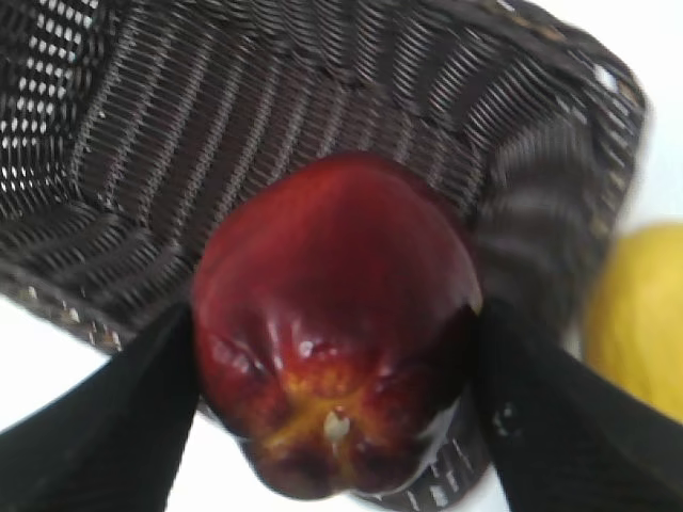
### What advance is still needed to bring the fingertips level with the basket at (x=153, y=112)?
A. 68.2 cm
B. 38.7 cm
C. 22.0 cm
C. 22.0 cm

### I need to line up with the basket. How far sideways?
A. 10.6 cm to the right
B. 10.6 cm to the left
B. 10.6 cm to the left

### Based on the wrist camera, what up or down move of the end effector aligns it with the apple?
A. 2.4 cm up
B. 2.4 cm down
A. 2.4 cm up

### At what distance from the camera does the apple appear?
A. 2.1 cm
B. 9.5 cm
C. 1.0 cm
D. 4.5 cm
B. 9.5 cm

